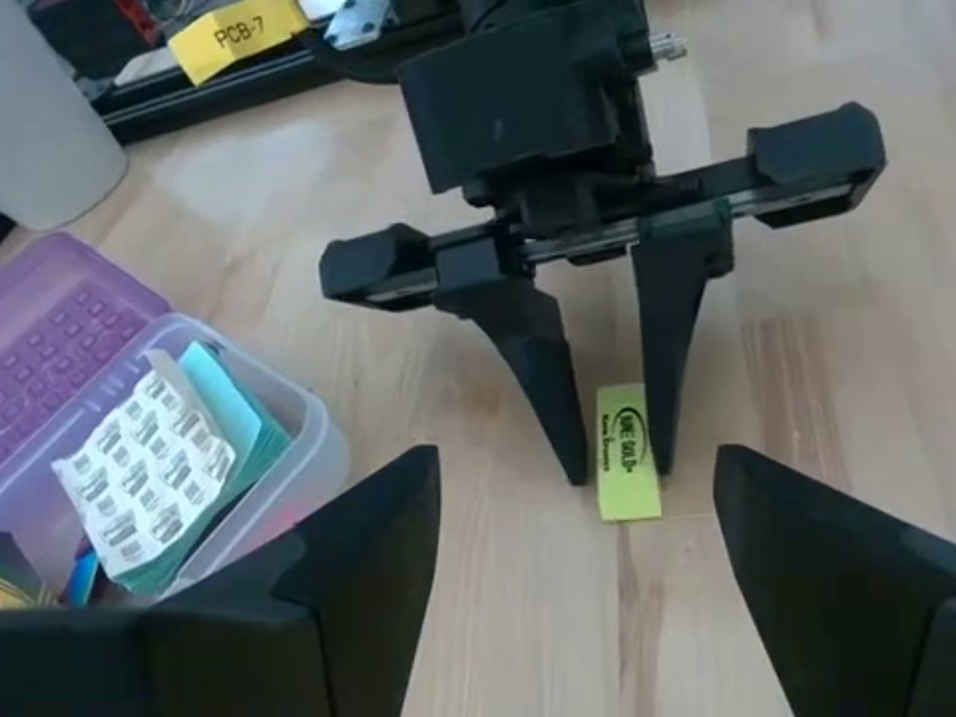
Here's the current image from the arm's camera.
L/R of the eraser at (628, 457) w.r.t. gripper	right
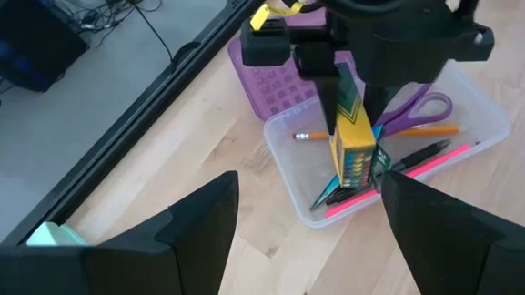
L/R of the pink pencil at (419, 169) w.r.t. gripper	right
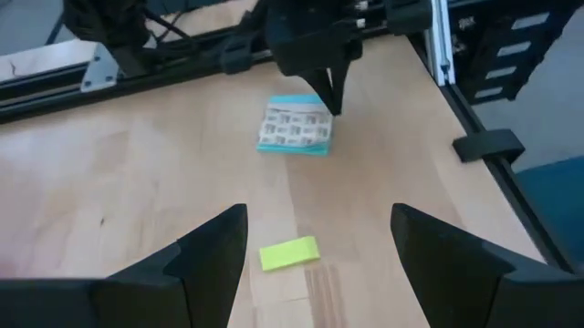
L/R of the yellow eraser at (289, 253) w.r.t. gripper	left
